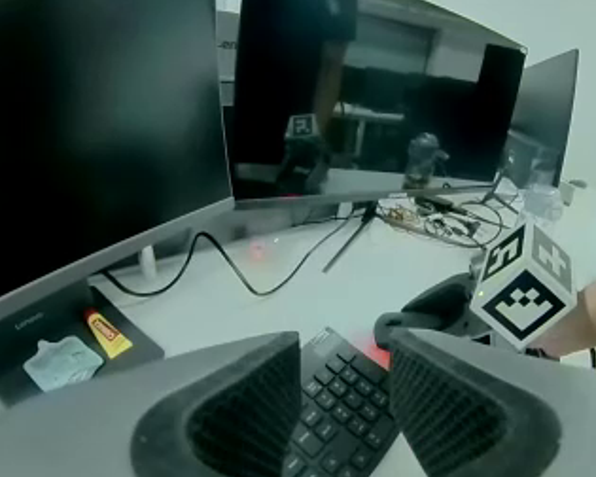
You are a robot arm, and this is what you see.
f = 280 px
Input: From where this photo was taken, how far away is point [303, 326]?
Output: 38.1 centimeters
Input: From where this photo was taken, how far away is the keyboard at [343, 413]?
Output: 25.8 centimeters
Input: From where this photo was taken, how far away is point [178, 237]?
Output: 47.3 centimeters
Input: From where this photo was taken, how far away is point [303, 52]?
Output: 34.1 centimeters
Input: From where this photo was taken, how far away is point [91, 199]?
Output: 24.2 centimeters
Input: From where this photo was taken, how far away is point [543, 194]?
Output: 39.9 centimeters
